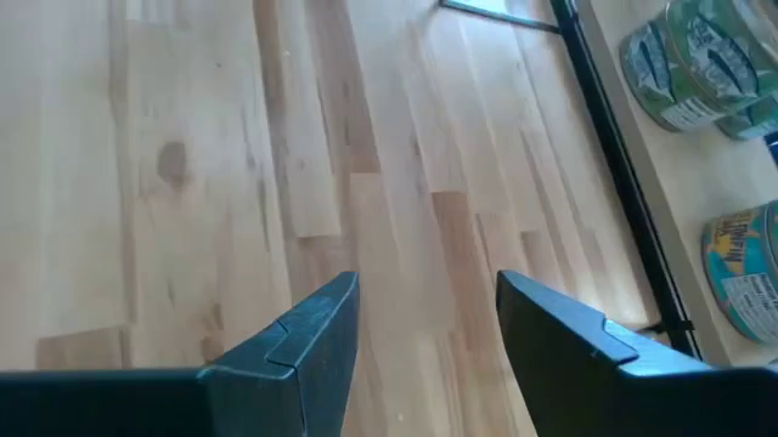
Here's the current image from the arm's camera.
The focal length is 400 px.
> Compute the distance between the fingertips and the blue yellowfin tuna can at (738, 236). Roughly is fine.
225 mm
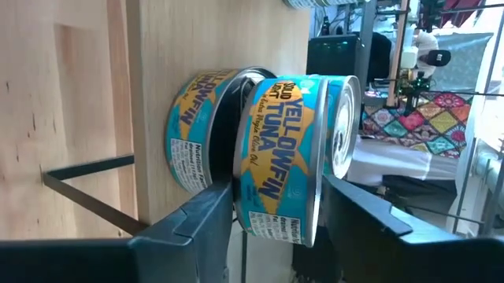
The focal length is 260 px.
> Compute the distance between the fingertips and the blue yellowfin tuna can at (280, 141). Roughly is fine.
21 mm
